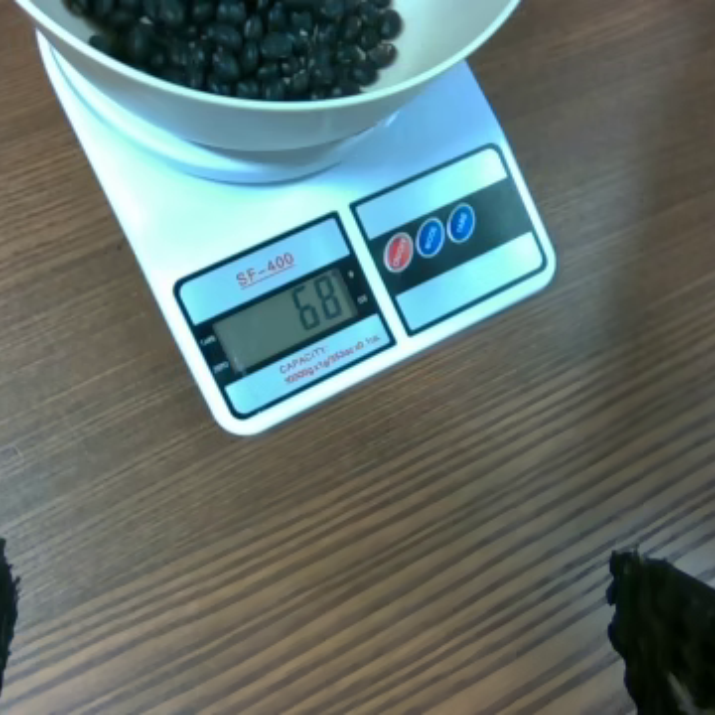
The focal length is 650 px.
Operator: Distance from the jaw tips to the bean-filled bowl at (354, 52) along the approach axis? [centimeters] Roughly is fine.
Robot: 18 cm.
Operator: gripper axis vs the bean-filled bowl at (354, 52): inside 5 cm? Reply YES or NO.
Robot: NO.
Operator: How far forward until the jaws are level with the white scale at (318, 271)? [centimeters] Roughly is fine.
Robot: 16 cm.
